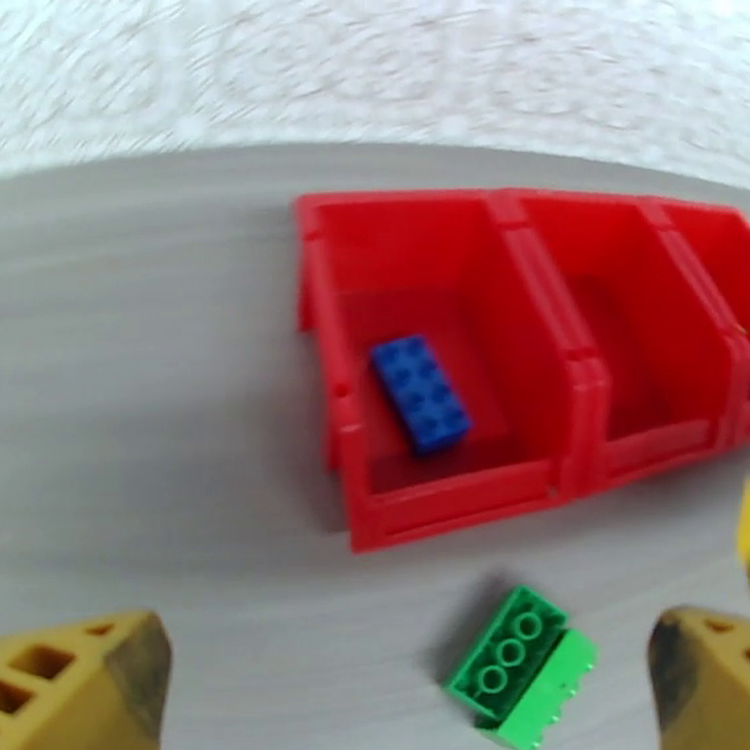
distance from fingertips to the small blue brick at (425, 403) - 21.1 centimetres
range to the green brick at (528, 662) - 23.6 centimetres
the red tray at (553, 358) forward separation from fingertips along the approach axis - 18.3 centimetres
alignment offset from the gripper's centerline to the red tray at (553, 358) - right by 7.6 centimetres, down by 2.5 centimetres
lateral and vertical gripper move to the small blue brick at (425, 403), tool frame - right by 1.5 centimetres, down by 6.1 centimetres
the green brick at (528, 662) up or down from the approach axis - down
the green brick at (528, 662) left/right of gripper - right
